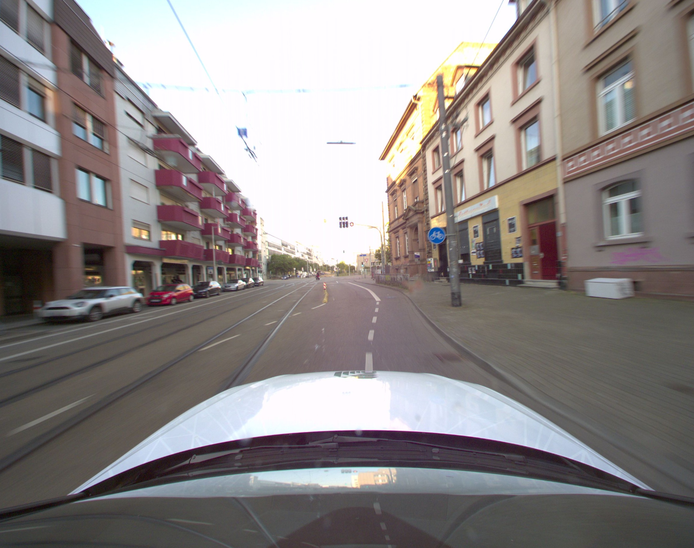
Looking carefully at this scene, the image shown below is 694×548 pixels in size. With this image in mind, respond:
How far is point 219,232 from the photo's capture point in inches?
1168

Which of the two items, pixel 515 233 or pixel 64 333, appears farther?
pixel 515 233

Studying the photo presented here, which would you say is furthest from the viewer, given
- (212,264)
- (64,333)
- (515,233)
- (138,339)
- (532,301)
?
(212,264)

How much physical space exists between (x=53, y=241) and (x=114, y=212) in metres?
4.28

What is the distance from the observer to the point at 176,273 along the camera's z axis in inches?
1187

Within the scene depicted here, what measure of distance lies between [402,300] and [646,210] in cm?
879

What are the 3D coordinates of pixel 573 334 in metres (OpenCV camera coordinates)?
(4.28, 1.18, 5.02)

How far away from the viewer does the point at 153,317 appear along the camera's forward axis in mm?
12360

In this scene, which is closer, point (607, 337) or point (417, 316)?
point (607, 337)

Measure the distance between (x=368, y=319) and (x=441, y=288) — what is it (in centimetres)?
864

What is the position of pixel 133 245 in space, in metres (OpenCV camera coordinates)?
(-14.83, -1.79, 17.66)

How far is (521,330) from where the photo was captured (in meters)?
5.51

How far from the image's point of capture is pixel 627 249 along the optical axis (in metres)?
7.88

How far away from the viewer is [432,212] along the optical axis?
2062 centimetres

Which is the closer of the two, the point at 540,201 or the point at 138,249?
the point at 540,201

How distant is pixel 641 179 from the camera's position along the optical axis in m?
7.41

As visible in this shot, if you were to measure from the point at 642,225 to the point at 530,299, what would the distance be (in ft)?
11.5

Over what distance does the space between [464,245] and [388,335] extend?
1230cm

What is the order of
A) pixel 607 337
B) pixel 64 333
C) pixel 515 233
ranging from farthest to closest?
pixel 515 233
pixel 64 333
pixel 607 337

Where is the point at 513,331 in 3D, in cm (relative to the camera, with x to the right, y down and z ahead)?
(346, 125, 555)

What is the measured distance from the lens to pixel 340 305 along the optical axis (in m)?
11.8

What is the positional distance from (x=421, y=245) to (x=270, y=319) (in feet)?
53.8

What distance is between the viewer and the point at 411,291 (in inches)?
650
